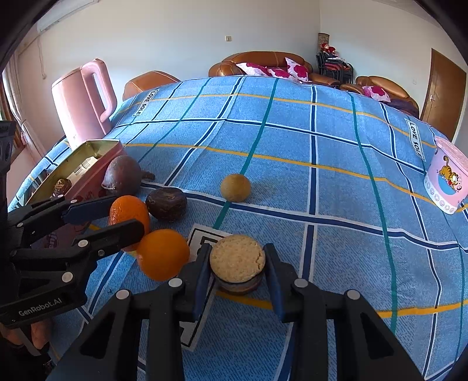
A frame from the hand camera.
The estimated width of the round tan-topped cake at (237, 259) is 3.2 centimeters.
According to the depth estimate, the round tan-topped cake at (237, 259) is 10.0 centimeters from the camera.
